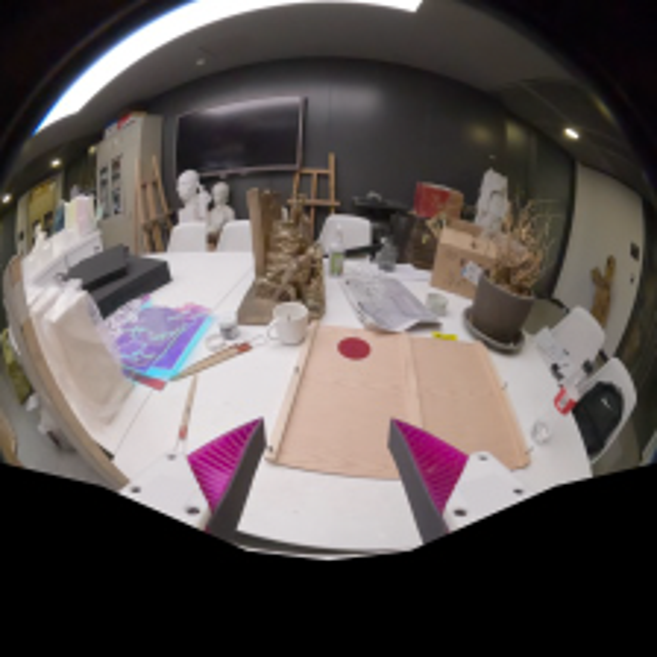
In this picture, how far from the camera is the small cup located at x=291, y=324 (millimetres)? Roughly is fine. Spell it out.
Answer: six hundred forty-four millimetres
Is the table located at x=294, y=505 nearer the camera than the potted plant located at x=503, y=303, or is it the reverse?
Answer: the table
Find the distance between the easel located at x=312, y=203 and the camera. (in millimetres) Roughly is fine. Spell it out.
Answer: two thousand three hundred sixty-six millimetres
